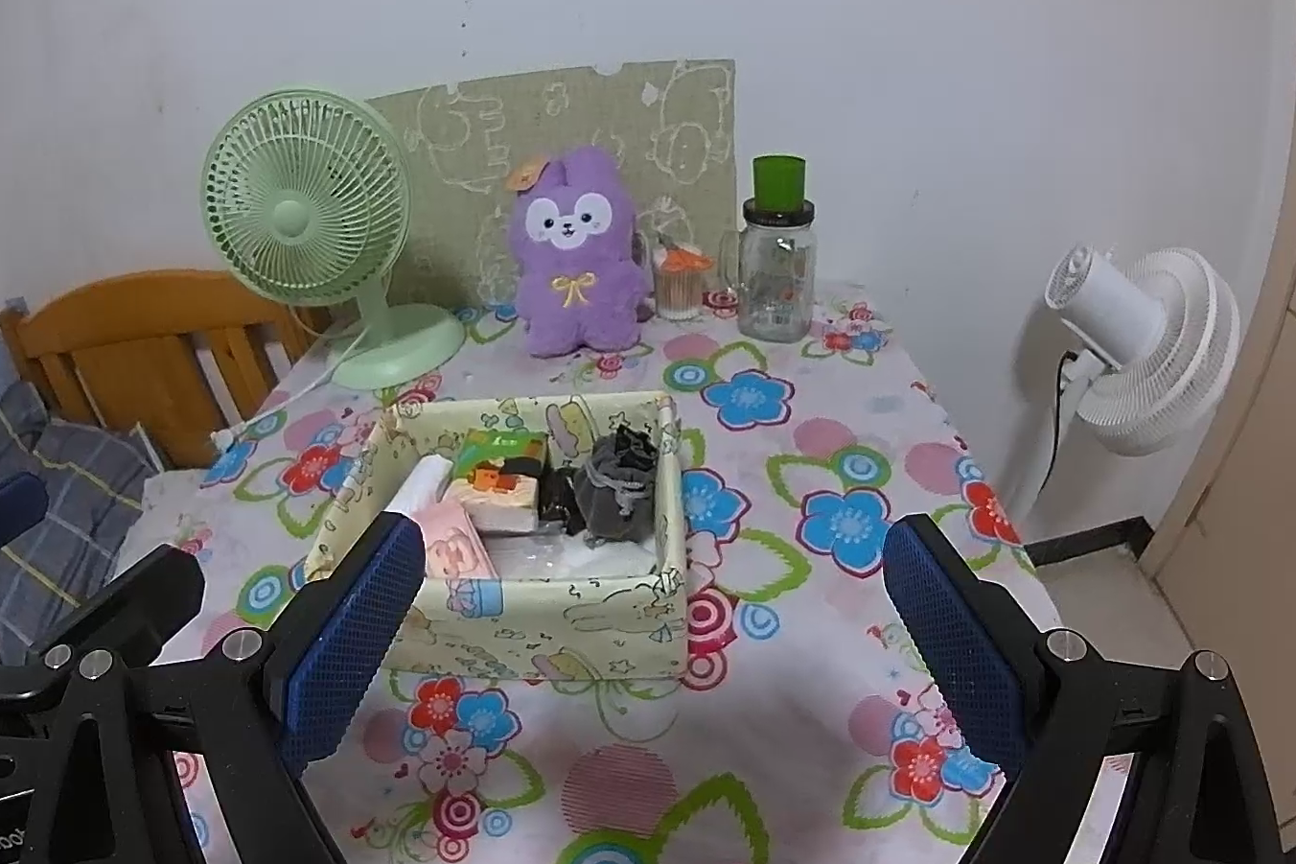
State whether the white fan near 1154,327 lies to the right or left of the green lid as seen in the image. right
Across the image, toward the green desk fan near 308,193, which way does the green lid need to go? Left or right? left
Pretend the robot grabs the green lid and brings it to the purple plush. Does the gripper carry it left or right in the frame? left
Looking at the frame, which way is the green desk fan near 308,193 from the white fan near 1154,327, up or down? up
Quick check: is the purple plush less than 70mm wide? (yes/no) no
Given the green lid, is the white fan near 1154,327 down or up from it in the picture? down
